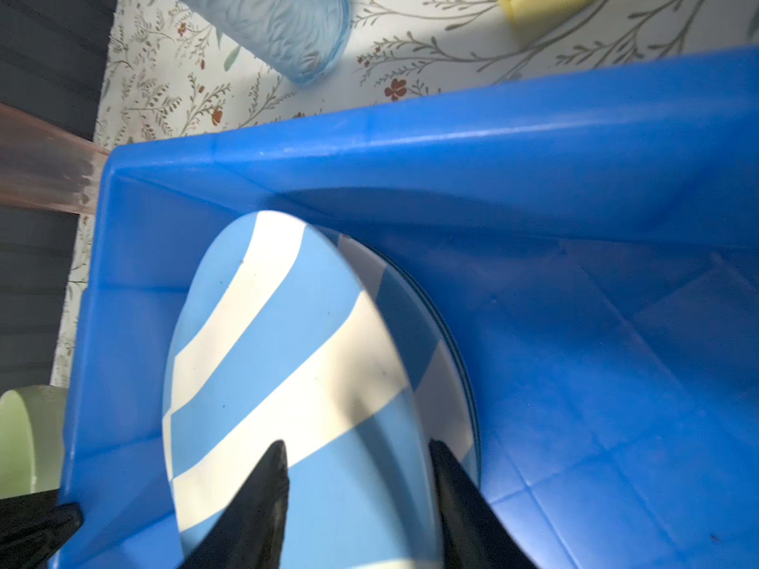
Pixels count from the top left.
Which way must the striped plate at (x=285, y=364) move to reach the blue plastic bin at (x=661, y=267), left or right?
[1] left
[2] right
2
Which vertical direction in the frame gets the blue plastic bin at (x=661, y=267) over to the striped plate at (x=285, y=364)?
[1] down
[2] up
1
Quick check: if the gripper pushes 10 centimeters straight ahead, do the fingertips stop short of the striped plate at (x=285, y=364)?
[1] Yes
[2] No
2
